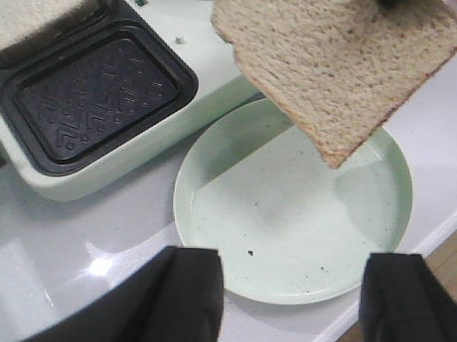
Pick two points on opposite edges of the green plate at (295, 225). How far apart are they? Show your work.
True size ≈ 17.9 cm
Edges: (176, 178), (402, 235)
Size in pixels = √((402 − 176)² + (235 − 178)²) = 233 px
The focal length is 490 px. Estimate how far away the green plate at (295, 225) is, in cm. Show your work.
Depth = focal length × true size / size in pixels = 490 × 17.9 / 233 = 37.6 cm
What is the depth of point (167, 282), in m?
0.098
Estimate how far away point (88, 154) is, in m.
0.359
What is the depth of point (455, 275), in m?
1.138
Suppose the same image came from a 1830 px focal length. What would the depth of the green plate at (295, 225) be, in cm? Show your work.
Depth = focal length × true size / size in pixels = 1830 × 17.9 / 233 = 140.6 cm
